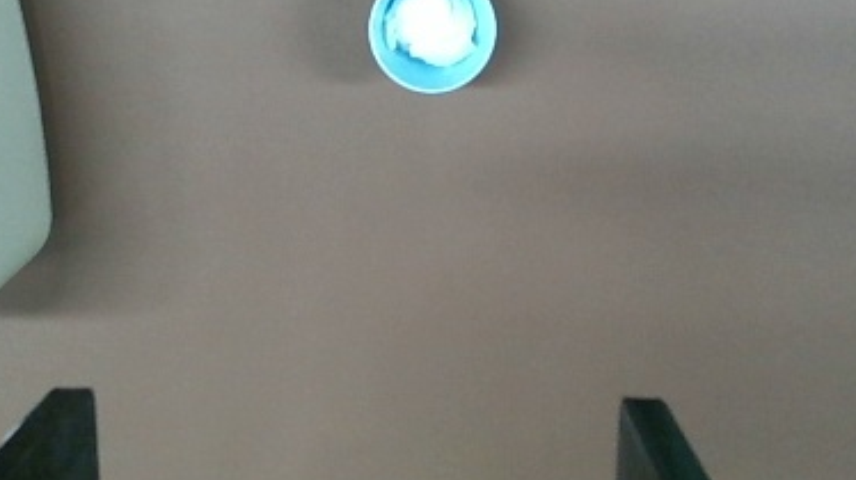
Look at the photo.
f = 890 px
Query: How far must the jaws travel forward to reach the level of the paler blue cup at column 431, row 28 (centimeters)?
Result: Still 43.4 centimeters.
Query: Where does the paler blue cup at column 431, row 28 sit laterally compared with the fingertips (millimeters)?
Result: About 21 millimeters to the right.
